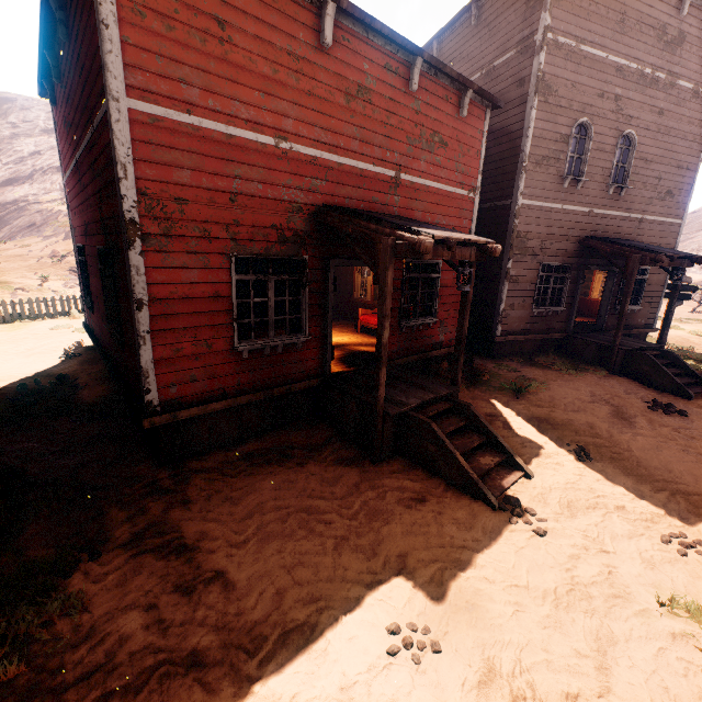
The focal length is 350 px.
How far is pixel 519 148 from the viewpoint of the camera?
32.5 feet

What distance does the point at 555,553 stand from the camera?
166 inches

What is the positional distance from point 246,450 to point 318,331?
2505 millimetres

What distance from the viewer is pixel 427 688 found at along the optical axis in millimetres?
2848

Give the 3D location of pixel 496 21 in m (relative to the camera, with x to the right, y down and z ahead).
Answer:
(4.31, -9.78, 10.41)

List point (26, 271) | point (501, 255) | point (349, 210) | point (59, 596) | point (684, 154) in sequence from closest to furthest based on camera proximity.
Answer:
point (59, 596) < point (349, 210) < point (501, 255) < point (684, 154) < point (26, 271)

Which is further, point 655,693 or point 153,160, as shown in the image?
point 153,160

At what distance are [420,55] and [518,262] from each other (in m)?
6.29

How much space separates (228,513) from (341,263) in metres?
4.52

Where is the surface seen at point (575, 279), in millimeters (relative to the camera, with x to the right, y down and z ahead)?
(7509, -2405, 11750)

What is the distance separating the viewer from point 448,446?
17.5 feet

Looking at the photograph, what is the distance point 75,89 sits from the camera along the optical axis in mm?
5871

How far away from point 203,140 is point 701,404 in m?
12.7

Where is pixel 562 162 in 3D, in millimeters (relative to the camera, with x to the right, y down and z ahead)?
(6204, -5527, 10312)

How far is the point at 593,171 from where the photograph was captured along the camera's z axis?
1081cm

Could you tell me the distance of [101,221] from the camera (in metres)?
5.86

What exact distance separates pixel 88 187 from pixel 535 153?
35.8 feet

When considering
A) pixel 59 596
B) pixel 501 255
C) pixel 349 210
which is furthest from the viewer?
pixel 501 255

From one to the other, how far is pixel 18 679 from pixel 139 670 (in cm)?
92

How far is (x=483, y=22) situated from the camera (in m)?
10.9

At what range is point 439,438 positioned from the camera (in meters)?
5.43

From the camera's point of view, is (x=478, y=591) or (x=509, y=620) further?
(x=478, y=591)

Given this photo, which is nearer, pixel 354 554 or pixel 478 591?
pixel 478 591
